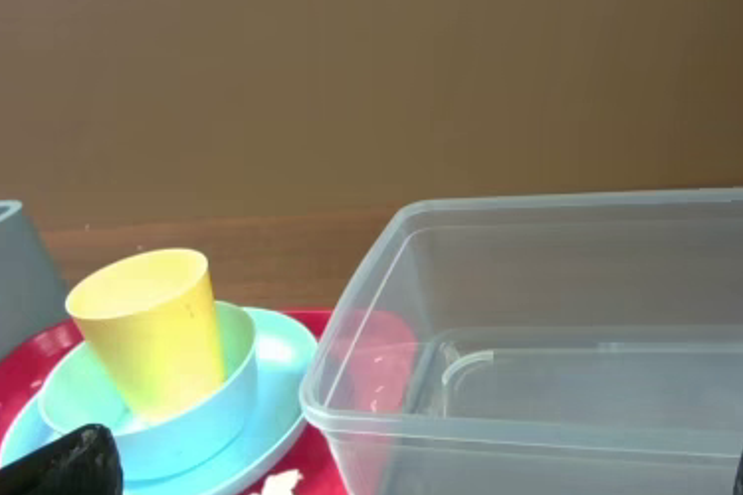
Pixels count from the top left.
**Question:** Down or up in the image: which way moves the gripper away from the blue plate seen at (189, 492)?
**Answer:** Up.

**Question:** is the cup down or up from the blue plate seen at (189, 492) in the frame
**Answer:** Up.

**Question:** Which side of the frame should the blue plate seen at (189, 492) be slid toward to align with the gripper?
**Answer:** Right.

**Question:** Please indicate whether the cup is to the right or left of the gripper jaws in the image.
**Answer:** Left.

